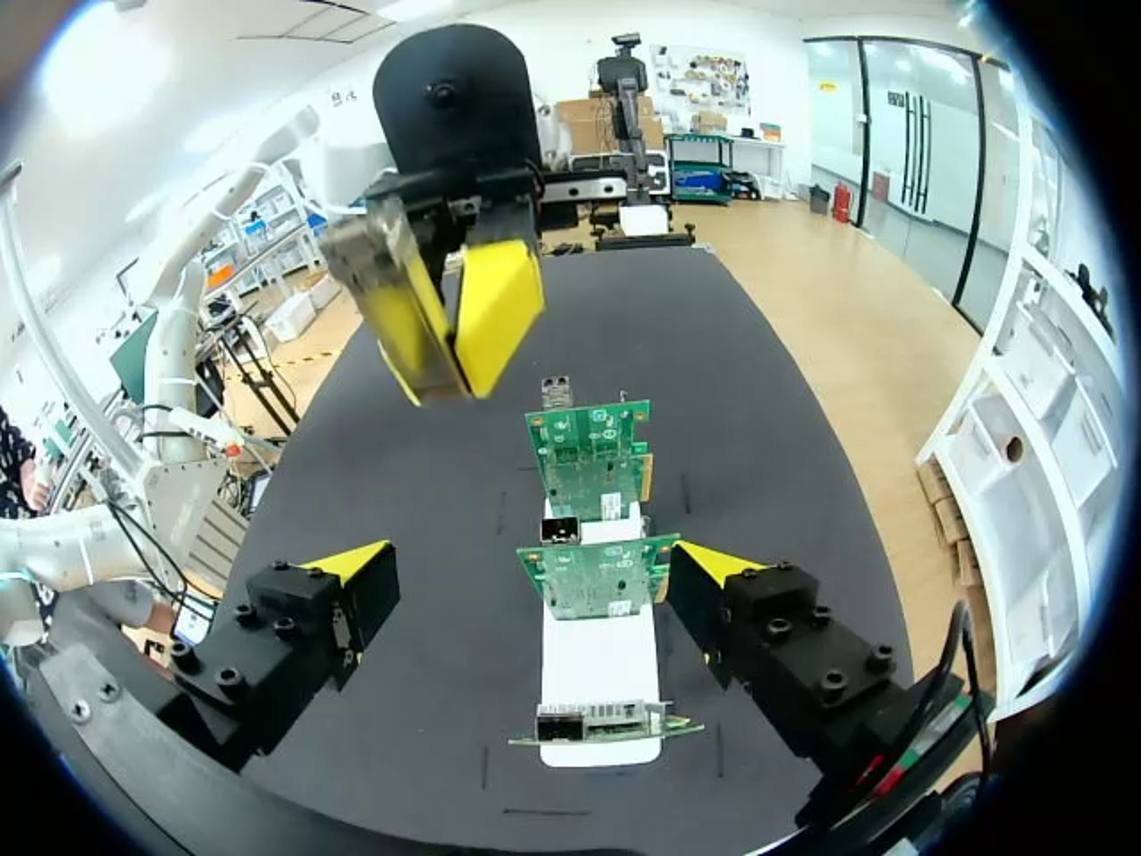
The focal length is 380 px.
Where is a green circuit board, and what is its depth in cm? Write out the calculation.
Location: (596, 471)
Opposite edges: (538, 469), (652, 457)
Size in the image = sqrt((652 - 538)^2 + (469 - 457)^2) = 115 px
True size ≈ 6.9 cm
Depth = focal length * true size / size in the image = 380 * 6.9 / 115 = 22.8 cm
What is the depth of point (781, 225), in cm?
257.5
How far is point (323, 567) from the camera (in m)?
0.08
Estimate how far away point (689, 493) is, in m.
0.31
